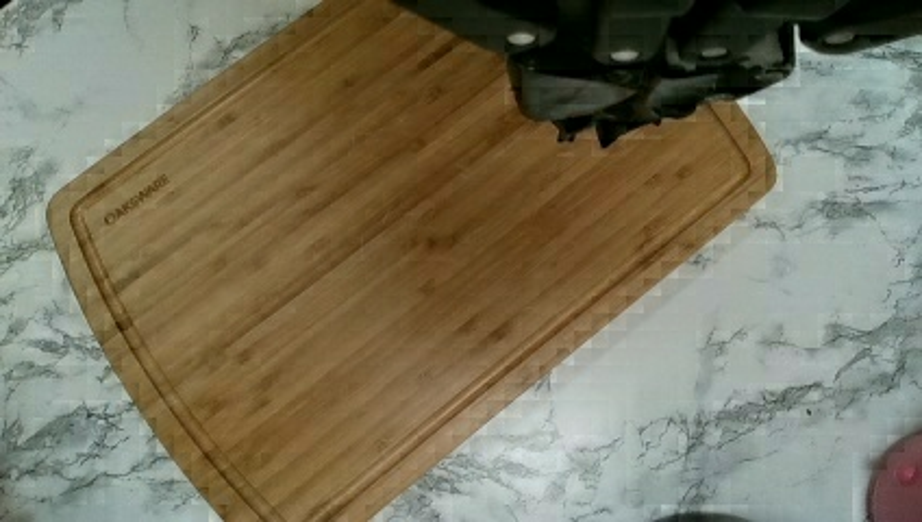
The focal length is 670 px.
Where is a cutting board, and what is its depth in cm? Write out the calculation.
Position in the image: (414, 283)
Edges: (263, 43), (533, 381)
Size in pixels = sqrt((533 - 263)**2 + (381 - 43)**2) = 433 px
Real size ~ 29.1 cm
Distance = focal length * real size / size in pixels = 670 * 29.1 / 433 = 45.0 cm
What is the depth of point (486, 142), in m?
0.442
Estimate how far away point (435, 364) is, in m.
0.412
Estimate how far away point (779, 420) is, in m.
0.419
